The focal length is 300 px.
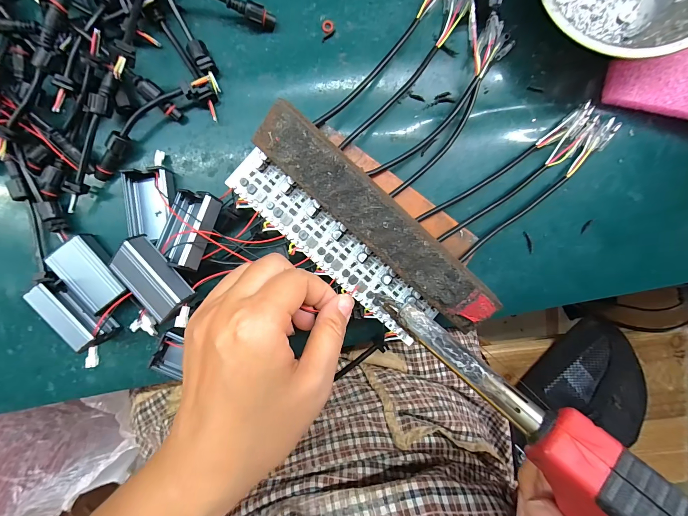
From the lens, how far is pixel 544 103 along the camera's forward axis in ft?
0.77

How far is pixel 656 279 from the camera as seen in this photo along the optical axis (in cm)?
24.7

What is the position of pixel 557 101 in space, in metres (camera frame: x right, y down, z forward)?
(0.167, -0.122, 0.236)

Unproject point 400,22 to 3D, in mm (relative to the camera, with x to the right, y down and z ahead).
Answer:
(43, -178, 228)

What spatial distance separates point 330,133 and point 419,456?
259 mm

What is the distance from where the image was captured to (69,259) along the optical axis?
0.21m

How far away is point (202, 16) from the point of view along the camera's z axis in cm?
21.9

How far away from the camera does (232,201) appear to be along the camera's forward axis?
210 mm

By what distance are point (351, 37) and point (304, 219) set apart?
0.468 feet

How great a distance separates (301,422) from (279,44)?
9.95 inches

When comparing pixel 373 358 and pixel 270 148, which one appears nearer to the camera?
pixel 270 148

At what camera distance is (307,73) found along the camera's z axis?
0.23m

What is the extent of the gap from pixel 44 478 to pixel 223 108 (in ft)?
2.06

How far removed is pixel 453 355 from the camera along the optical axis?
6.34 inches

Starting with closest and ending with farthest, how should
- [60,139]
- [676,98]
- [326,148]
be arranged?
[326,148] < [60,139] < [676,98]

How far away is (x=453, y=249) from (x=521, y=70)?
0.499 feet

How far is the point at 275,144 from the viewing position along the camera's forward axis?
18.7 cm

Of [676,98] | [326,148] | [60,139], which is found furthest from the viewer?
[676,98]

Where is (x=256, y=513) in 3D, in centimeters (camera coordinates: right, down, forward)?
(-6.2, 18.1, 21.3)

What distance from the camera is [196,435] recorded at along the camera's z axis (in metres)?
0.14

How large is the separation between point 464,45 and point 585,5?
8.9cm

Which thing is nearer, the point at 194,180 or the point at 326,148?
the point at 326,148

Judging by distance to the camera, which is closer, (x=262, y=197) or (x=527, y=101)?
(x=262, y=197)
